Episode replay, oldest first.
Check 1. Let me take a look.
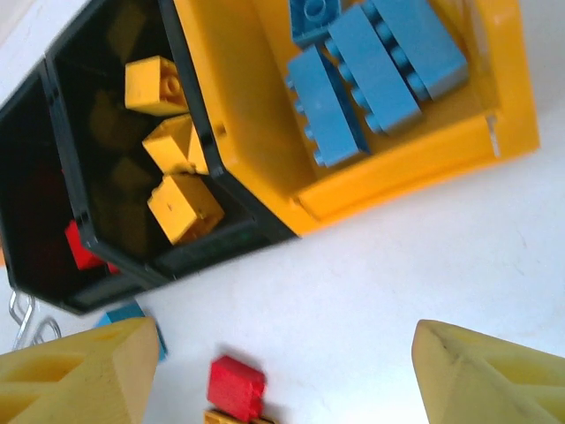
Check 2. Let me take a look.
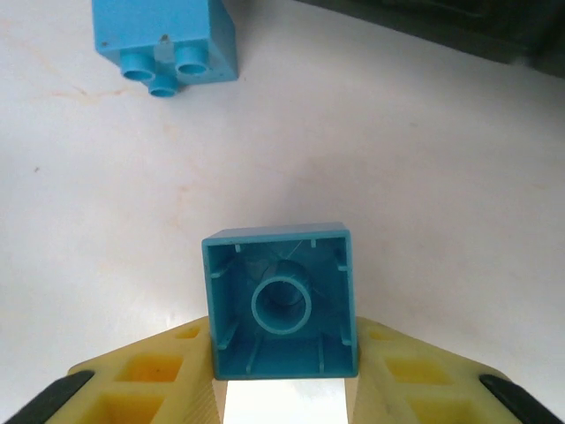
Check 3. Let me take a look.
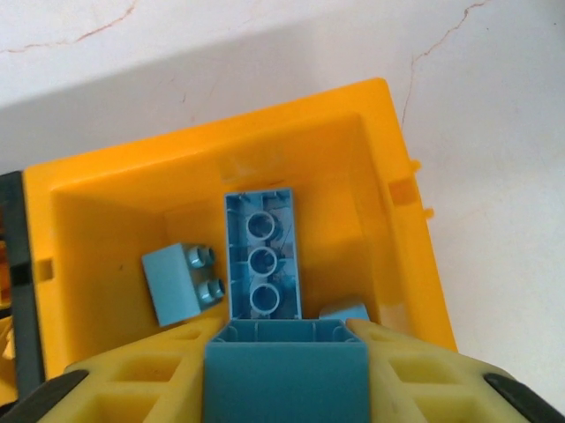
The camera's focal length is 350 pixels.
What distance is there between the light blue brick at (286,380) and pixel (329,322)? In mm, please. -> 24
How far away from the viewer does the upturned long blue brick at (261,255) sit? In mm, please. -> 160
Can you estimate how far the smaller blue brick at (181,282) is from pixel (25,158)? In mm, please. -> 140
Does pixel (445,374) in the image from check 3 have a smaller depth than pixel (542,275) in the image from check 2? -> Yes.
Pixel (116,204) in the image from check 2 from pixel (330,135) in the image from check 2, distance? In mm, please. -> 80
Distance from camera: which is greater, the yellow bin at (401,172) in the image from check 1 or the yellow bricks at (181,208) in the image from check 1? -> yellow bricks
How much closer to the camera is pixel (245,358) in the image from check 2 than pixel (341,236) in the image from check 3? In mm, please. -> 88
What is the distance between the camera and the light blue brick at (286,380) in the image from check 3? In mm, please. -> 66
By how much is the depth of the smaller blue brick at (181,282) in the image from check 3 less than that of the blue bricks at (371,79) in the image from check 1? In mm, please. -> 23
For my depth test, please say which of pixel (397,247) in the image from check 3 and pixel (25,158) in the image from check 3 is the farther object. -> pixel (25,158) in the image from check 3
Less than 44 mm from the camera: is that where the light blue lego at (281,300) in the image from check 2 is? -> No.
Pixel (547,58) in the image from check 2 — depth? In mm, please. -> 81
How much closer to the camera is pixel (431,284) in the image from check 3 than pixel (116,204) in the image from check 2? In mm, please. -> 29
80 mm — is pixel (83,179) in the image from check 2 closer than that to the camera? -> No.
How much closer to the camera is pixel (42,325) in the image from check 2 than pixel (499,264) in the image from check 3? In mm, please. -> 33
